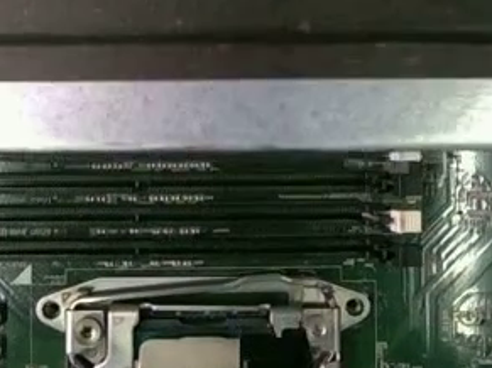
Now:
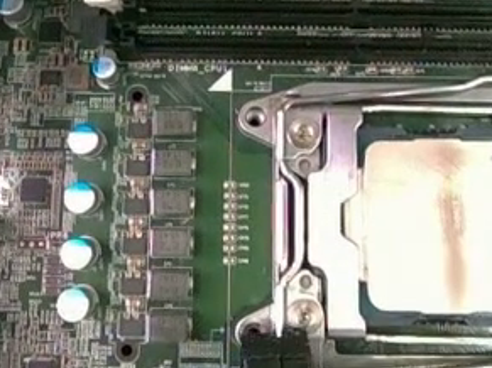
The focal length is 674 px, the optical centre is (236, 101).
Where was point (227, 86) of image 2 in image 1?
[27, 280]
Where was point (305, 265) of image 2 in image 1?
out of view
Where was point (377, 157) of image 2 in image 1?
[150, 353]
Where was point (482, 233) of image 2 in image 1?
out of view
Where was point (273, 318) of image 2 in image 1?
out of view
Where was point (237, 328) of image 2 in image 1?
out of view
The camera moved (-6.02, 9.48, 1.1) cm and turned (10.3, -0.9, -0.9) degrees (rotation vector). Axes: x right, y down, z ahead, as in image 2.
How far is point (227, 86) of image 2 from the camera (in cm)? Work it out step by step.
Same point in image 1: (27, 280)
Lens distortion: small
Without the rotation = (27, 280) rotated by (-10.3, 0.9, 0.9) degrees = (21, 413)
Parallax in y = 413 - 86 = 327 px
Pixels from centre = 413 - 101 = 312 px
Depth = (focal length × move down - pixels from centre × move ahead) / parallax = (674 × 9.48 - 312 × 1.1) / 327 = (6389.52 - 343.2) / 327 = 6046.32 / 327 = 18.5 cm
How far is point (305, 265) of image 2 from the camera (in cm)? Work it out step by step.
Same point in image 1: out of view, so can't triangulate
Depth by eye ≈ 17.0 cm
